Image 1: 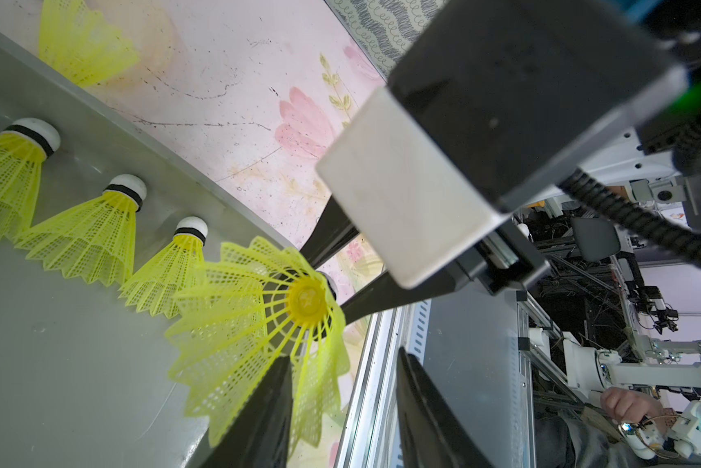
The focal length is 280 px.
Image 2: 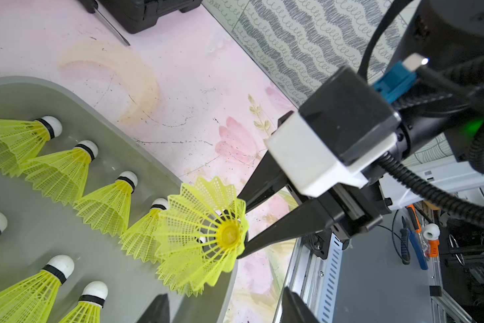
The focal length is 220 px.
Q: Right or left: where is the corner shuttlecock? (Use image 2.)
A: left
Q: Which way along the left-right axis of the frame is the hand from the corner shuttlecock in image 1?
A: right
